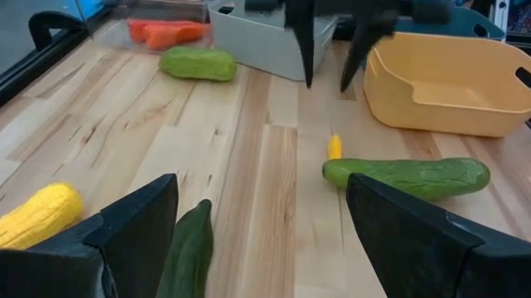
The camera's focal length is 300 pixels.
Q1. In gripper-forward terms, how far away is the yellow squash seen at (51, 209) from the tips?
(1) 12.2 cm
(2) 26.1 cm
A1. 1

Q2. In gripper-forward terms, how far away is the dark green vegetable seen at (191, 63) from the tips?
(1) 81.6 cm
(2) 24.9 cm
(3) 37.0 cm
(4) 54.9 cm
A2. 3

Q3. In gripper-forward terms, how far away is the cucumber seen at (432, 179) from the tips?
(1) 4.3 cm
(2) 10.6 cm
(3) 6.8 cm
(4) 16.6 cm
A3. 4

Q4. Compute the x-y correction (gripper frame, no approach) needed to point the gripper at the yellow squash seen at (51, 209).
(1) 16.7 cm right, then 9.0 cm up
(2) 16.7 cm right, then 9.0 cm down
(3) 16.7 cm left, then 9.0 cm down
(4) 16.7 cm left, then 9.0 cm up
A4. 3

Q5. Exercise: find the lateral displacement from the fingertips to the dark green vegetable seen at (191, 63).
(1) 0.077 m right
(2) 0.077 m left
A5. 2

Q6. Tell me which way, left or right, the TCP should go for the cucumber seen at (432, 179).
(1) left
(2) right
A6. 2

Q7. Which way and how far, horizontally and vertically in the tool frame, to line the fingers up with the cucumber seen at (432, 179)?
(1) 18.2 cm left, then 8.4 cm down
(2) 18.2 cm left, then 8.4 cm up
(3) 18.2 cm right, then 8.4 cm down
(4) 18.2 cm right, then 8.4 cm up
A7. 3

